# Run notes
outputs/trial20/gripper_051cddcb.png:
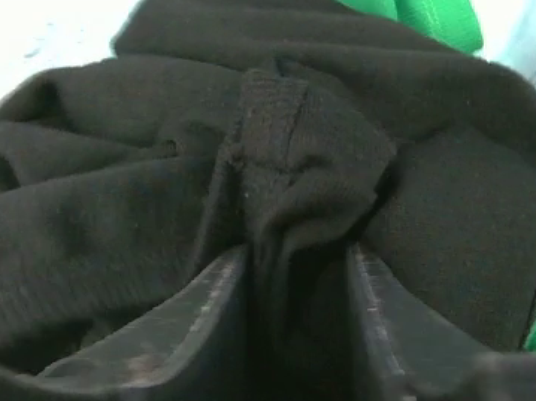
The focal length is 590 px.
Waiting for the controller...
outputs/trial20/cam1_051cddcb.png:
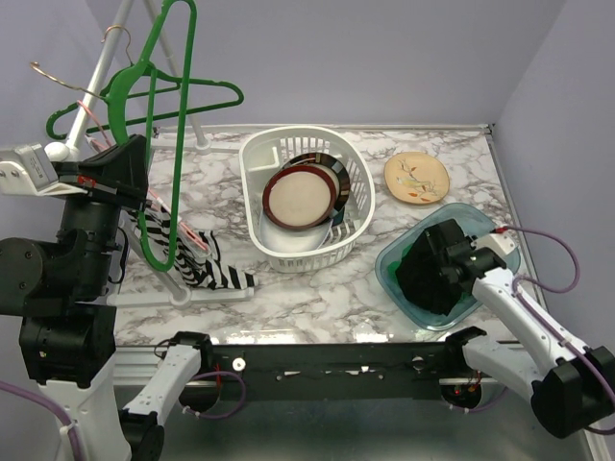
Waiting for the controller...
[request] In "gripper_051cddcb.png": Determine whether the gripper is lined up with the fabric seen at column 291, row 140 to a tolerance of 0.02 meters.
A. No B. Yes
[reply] A
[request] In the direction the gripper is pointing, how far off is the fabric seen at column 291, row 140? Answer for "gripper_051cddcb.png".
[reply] 0.006 meters.
